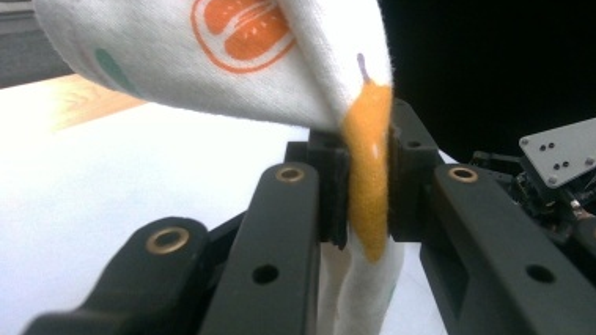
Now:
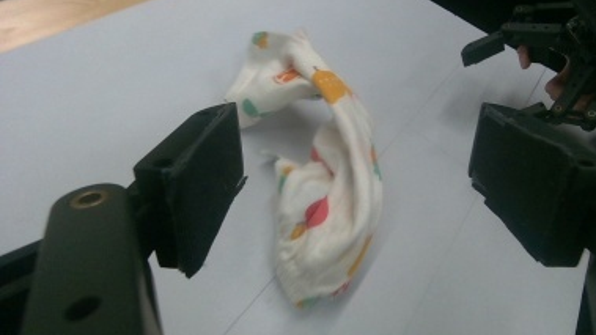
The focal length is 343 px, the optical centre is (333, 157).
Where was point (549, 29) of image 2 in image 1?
[504, 179]
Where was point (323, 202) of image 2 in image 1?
out of view
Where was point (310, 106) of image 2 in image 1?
hidden
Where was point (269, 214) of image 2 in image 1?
out of view
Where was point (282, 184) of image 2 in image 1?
hidden
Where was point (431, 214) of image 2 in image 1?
out of view
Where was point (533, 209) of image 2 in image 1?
on the gripper
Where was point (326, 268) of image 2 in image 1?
out of view
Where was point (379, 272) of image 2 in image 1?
out of view
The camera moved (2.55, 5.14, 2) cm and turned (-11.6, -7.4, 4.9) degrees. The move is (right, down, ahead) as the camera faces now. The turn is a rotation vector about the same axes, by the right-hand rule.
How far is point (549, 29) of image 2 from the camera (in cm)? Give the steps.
In image 1: (504, 179)
Lens distortion: small
With the camera's turn undone = (504, 179) rotated by (11.6, 7.4, -4.9) degrees = (564, 90)
Parallax in y = 90 - 29 = 61 px
Pixels from centre = 90 - 157 = -67 px
Depth = (focal length * move down - pixels from centre * move ahead) / parallax = (343 * 5.14 - (-67) * 2) / 61 = (1763.02 - (-134)) / 61 = 1897.02 / 61 = 31.1 cm
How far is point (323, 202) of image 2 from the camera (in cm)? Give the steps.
In image 1: out of view, so can't triangulate
Estimated depth ≈ 21.3 cm
